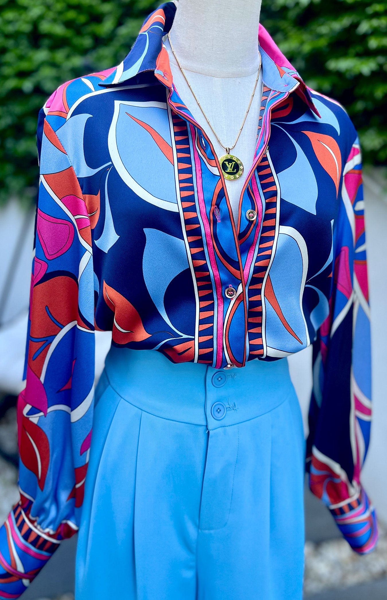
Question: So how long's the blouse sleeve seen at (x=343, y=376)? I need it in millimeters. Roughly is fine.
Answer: 583 mm end to end.

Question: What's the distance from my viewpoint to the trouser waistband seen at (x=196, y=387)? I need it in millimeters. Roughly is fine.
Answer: Roughly 891 mm.

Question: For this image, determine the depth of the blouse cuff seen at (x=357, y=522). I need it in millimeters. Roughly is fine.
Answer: 1028 mm or so.

